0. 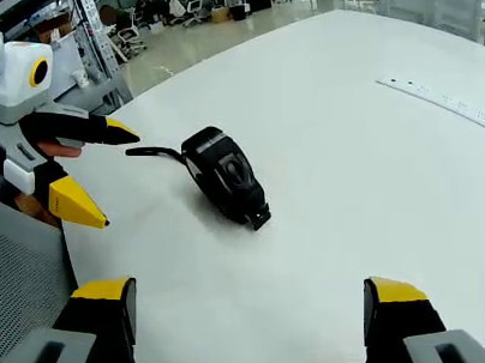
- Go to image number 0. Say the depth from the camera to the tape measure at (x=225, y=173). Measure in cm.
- 23.6 centimeters
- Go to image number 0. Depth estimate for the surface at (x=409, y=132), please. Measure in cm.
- 30.4 centimeters
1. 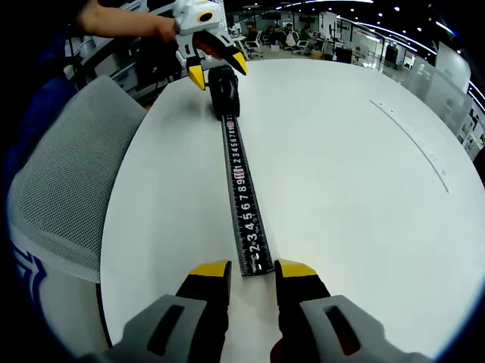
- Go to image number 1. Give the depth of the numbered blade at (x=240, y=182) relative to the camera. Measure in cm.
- 16.3 centimeters
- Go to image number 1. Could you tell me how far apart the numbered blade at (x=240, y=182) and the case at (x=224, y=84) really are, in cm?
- 16.5 centimeters
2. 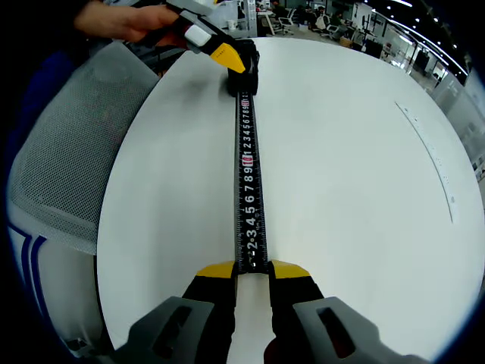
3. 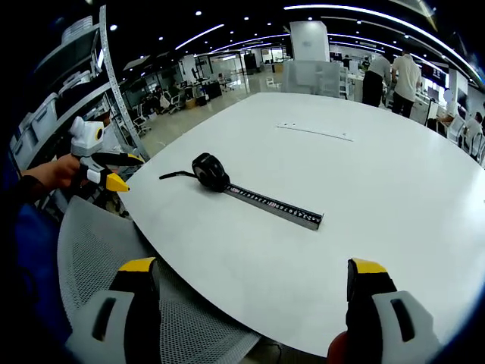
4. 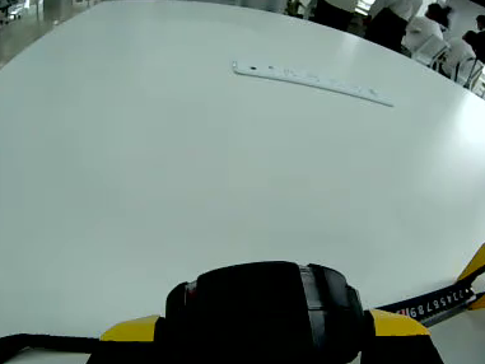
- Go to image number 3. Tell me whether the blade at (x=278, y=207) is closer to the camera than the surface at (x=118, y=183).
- no
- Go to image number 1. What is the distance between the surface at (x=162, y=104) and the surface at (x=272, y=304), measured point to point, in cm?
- 49.1 centimeters
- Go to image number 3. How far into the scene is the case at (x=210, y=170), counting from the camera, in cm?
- 35.5 centimeters
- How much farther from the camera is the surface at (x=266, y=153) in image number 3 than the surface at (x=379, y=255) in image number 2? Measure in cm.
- 35.7 centimeters
